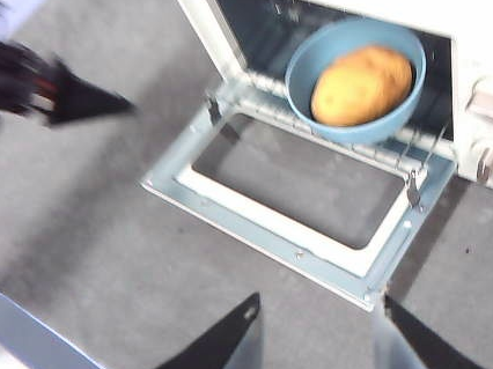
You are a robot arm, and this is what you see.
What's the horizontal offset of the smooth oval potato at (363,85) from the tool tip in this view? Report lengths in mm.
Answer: That's 38mm right.
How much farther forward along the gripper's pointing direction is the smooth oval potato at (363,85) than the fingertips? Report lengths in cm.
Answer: Roughly 32.6cm ahead of the tips.
